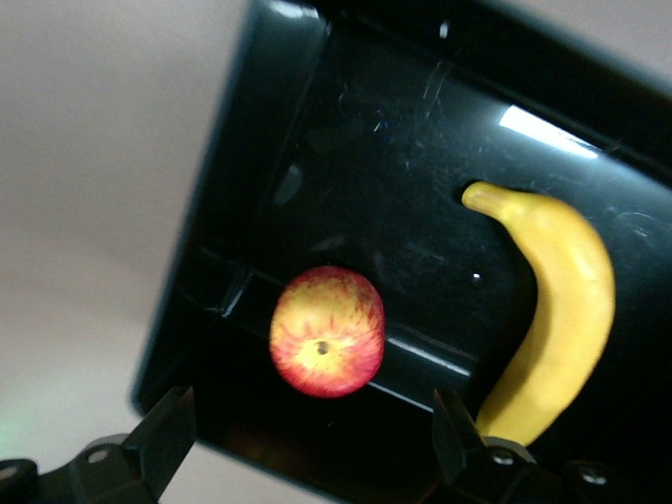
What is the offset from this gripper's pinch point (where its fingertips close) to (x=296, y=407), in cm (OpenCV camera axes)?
(-1.7, 3.6, 9.9)

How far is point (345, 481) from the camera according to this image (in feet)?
0.771

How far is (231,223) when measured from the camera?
0.232 metres

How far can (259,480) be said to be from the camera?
0.361 meters

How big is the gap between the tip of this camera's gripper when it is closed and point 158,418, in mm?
62

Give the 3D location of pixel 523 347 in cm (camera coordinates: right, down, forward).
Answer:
(12.1, 5.9, 26.6)

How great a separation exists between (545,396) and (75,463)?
245mm

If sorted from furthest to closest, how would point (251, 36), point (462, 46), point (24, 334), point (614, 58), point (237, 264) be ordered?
point (24, 334) → point (237, 264) → point (614, 58) → point (462, 46) → point (251, 36)

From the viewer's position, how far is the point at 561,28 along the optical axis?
21.7cm

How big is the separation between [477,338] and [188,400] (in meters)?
0.205

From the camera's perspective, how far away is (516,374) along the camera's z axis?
0.265 meters

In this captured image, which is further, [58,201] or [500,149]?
[58,201]

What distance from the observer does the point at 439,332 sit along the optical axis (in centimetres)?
28.6

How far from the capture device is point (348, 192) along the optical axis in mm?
259

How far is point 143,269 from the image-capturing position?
30.0 centimetres

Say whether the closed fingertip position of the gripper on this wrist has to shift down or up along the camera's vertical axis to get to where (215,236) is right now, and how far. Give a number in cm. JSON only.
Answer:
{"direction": "up", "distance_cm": 7.3}

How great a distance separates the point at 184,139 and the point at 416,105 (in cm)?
14.8

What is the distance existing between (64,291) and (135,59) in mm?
186

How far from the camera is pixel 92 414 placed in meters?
0.357

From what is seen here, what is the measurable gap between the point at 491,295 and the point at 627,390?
0.123 meters

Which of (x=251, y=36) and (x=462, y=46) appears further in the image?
(x=462, y=46)

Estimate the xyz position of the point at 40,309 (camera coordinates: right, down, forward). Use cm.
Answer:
(-24.1, 4.2, 32.5)

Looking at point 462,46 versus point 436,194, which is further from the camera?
point 436,194

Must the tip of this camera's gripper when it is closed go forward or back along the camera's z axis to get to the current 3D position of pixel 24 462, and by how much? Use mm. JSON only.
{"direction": "back", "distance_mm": 63}

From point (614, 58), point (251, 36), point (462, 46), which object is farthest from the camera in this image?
point (614, 58)

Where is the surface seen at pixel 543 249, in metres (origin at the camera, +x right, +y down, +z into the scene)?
(0.114, -0.004, 0.227)

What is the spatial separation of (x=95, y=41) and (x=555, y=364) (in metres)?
0.343
